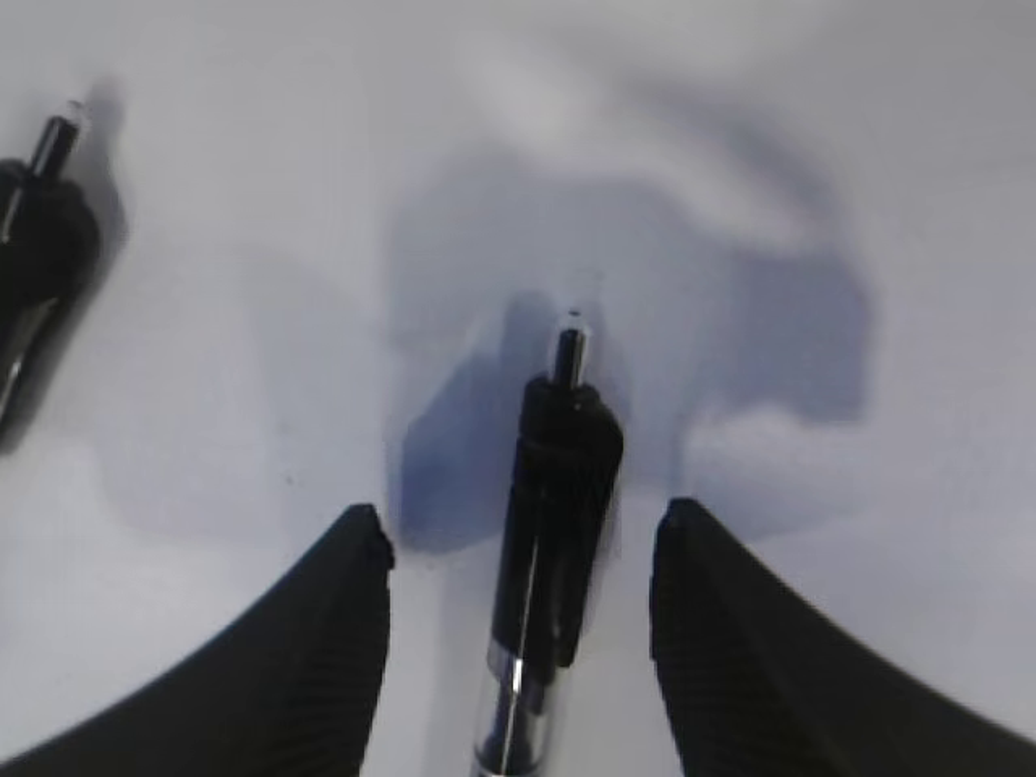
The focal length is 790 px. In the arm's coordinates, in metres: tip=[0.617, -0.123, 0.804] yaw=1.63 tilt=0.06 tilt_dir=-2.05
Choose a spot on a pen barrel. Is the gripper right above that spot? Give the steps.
Pen barrel: pixel (551, 536)
Going straight down, the gripper lands at: (513, 524)
Offset right in the picture ≈ 0.006 m
Offset up in the picture ≈ -0.001 m
Picture right, in the arm's axes = (cos(yaw), sin(yaw)) = (cos(1.63), sin(1.63)) = (-0.059, 0.998)
Picture up, in the arm's axes = (-sin(yaw), cos(yaw)) = (-0.998, -0.059)
Move = offset right × picture right + offset up × picture up = 0.006 × (-0.059, 0.998) + (-0.001) × (-0.998, -0.059) = (0.001, 0.006) m
New position = tip + move = (0.617, -0.123) + (0.001, 0.006) = (0.618, -0.117) m
Length of the move = √(0.001² + 0.006²) = 0.006 m
Lined up (within 0.02 m)? 0.006 < 0.02, so yes
